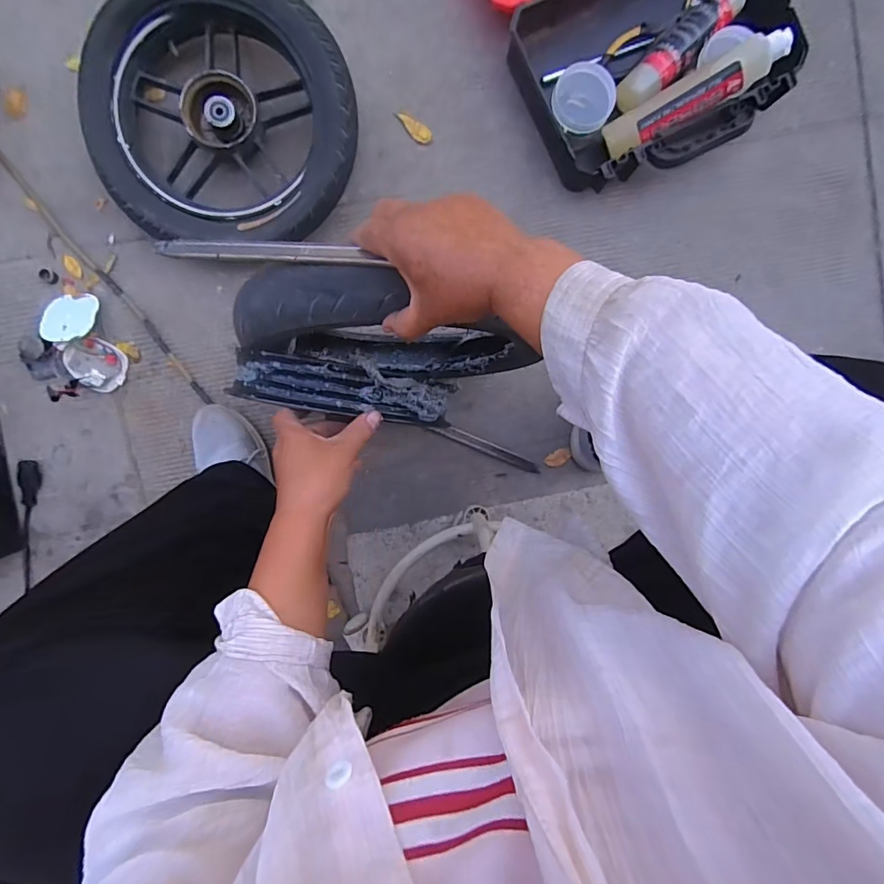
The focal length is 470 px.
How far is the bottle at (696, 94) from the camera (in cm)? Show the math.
Edge pixels: (606, 149), (792, 38)
Real size ~ 29.2 cm
Size in the image = sqrt((792 - 606)**2 + (149 - 38)**2) = 217 px
Distance from the camera = focal length * real size / size in the image = 470 * 29.2 / 217 = 63.2 cm
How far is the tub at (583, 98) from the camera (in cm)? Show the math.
Edge pixels: (583, 61), (583, 135)
Real size ~ 10.4 cm
Size in the image = 135 - 61 = 74 px
Distance from the camera = focal length * real size / size in the image = 470 * 10.4 / 74 = 66.1 cm
